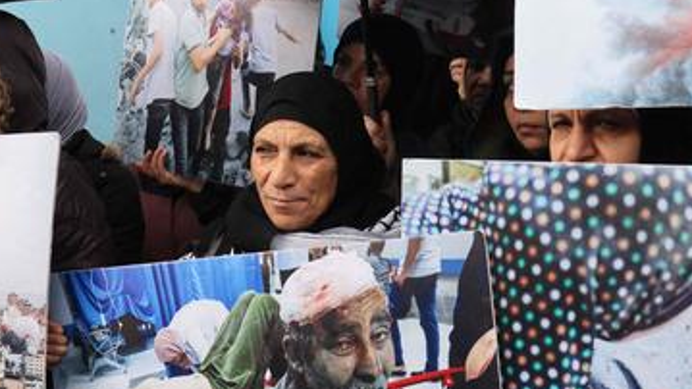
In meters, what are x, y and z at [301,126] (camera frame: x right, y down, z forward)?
(-0.10, -0.15, 2.67)

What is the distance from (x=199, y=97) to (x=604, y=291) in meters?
2.11

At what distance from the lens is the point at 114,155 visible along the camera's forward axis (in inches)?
147

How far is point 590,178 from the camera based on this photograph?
1.91 m

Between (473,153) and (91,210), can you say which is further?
(473,153)

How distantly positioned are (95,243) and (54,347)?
1.33 ft

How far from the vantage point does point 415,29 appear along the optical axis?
3642 mm

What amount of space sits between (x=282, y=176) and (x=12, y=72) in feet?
2.50

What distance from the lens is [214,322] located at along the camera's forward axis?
205 centimetres

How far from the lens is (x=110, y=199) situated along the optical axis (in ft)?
11.4

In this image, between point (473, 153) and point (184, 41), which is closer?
point (473, 153)

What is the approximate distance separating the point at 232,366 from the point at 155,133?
6.42 feet

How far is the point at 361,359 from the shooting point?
1966 mm

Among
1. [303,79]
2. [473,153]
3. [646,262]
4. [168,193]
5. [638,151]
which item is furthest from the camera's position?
[168,193]

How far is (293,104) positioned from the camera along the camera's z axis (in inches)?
106

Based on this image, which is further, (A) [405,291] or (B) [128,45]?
(B) [128,45]

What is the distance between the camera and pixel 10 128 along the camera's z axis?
2.85m

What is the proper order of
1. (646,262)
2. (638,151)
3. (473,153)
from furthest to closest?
(473,153) → (638,151) → (646,262)

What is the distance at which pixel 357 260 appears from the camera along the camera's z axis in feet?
6.50

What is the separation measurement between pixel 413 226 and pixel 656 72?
48 cm

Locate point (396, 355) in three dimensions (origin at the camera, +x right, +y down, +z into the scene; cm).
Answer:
(8, 26, 196)

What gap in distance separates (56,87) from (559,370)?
2.46 metres

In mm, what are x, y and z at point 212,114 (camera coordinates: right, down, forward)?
(-406, -244, 3733)
